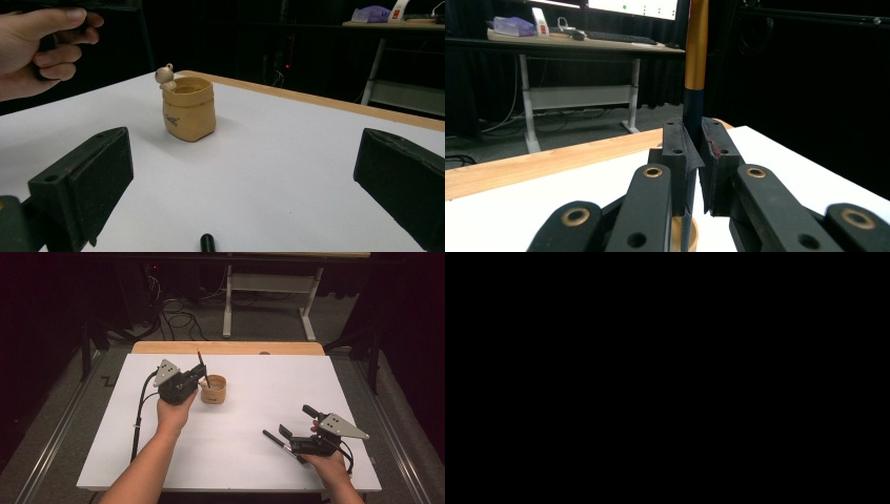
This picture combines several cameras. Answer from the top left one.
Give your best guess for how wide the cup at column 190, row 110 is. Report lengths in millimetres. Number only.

75

